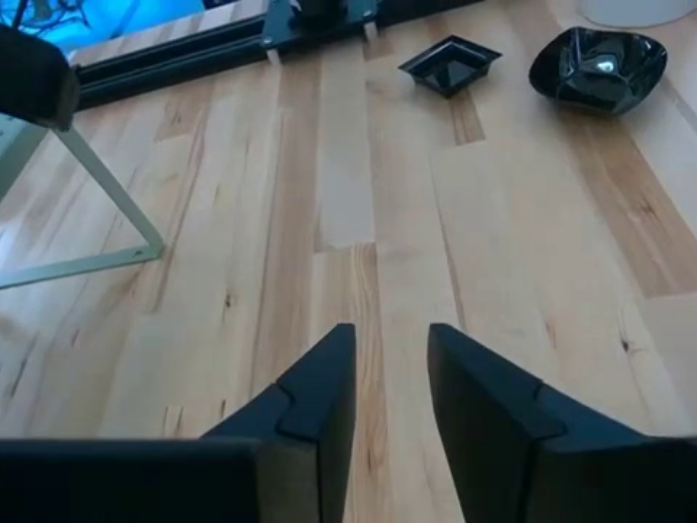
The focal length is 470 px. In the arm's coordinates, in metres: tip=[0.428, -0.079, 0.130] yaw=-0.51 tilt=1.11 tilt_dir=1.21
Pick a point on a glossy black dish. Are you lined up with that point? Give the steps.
Glossy black dish: pixel (598, 67)
Going straight down, the gripper lands at: (466, 509)
Offset right in the picture ≈ 0.139 m
Offset up in the picture ≈ 0.258 m
Picture right, in the arm's axes = (cos(yaw), sin(yaw)) = (cos(-0.51), sin(-0.51)) = (0.873, -0.488)
Picture up, in the arm's axes = (-sin(yaw), cos(yaw)) = (0.488, 0.873)
Move = offset right * picture right + offset up * picture up = 0.139 * (0.873, -0.488) + 0.258 * (0.488, 0.873) = (0.247, 0.157) m
Goal = tip + move = (0.428, -0.079) + (0.247, 0.157) = (0.675, 0.078) m
Length of the move = sqrt(0.247^2 + 0.157^2) = 0.293 m
Lined up (within 0.02 m)? 0.293 >= 0.02, so no
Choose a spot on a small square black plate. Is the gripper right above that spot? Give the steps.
Small square black plate: pixel (453, 63)
Going straight down, the gripper lands at: (466, 509)
Offset right in the picture ≈ 0.050 m, after correcting for the viewing angle (in raw pixels, the point is left of the landing spot)
Offset up in the picture ≈ 0.341 m
Picture right, in the arm's axes = (cos(yaw), sin(yaw)) = (cos(-0.51), sin(-0.51)) = (0.873, -0.488)
Picture up, in the arm's axes = (-sin(yaw), cos(yaw)) = (0.488, 0.873)
Move = offset right * picture right + offset up * picture up = 0.050 * (0.873, -0.488) + 0.341 * (0.488, 0.873) = (0.210, 0.273) m
Goal = tip + move = (0.428, -0.079) + (0.210, 0.273) = (0.638, 0.194) m
Length of the move = sqrt(0.210^2 + 0.273^2) = 0.344 m
Lined up (within 0.02 m)? 0.344 >= 0.02, so no
